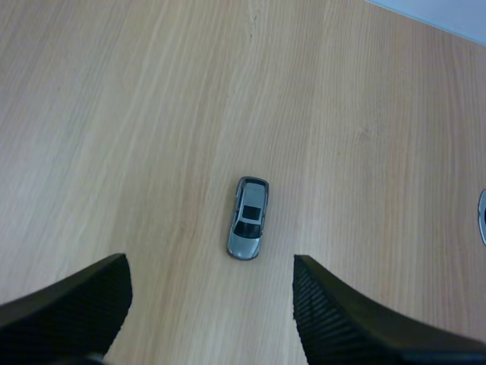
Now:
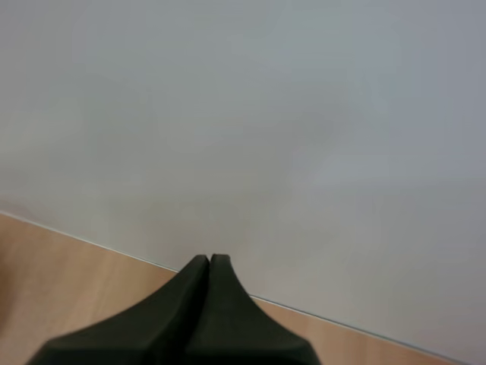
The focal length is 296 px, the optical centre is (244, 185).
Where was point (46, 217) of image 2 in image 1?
out of view
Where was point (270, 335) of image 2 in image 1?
on the gripper
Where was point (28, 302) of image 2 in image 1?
out of view
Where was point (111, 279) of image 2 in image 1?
out of view
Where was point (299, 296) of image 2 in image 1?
out of view
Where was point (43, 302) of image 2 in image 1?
out of view
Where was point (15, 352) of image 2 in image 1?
out of view
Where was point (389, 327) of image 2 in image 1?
out of view
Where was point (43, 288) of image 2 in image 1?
out of view
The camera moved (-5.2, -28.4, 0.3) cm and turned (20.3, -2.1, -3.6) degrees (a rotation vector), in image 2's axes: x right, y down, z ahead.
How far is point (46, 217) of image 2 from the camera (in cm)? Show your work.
In image 1: out of view, so can't triangulate
Depth ≈ 33.1 cm
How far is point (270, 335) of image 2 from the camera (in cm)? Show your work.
In image 1: it moves with the camera, so can't triangulate
Depth ≈ 5.5 cm
